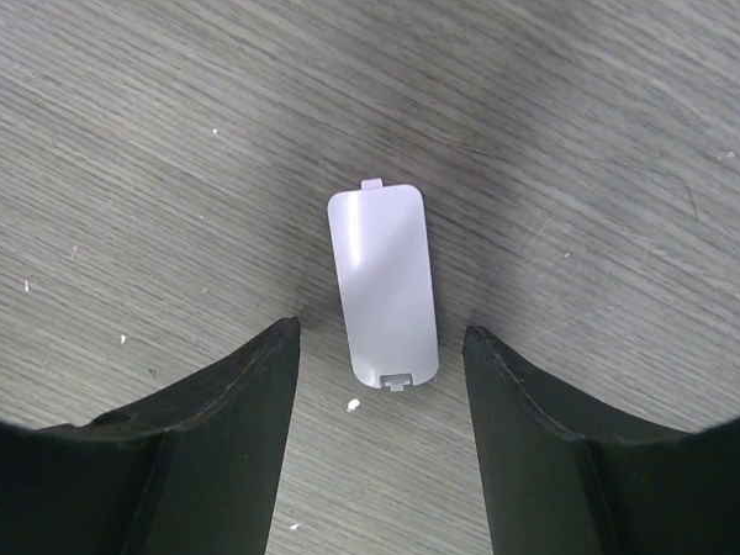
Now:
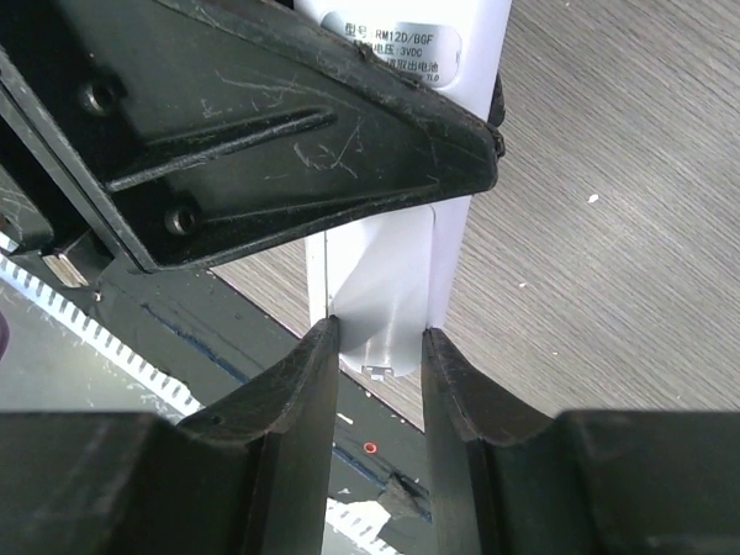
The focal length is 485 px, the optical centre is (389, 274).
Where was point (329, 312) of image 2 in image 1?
moved
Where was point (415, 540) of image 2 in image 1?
out of view
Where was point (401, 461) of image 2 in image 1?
out of view
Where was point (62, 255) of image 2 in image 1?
moved
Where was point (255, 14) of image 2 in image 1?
moved
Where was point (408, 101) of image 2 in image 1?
moved
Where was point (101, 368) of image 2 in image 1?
out of view
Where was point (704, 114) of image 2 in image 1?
[479, 269]
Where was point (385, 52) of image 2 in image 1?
moved
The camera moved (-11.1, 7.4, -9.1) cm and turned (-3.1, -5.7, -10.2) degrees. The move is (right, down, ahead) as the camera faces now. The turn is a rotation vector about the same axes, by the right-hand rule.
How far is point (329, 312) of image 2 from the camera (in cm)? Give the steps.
In image 1: it moved, so can't triangulate
Estimated depth ≈ 14.4 cm
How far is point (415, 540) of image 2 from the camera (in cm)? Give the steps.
In image 1: out of view, so can't triangulate
Estimated depth ≈ 37.3 cm
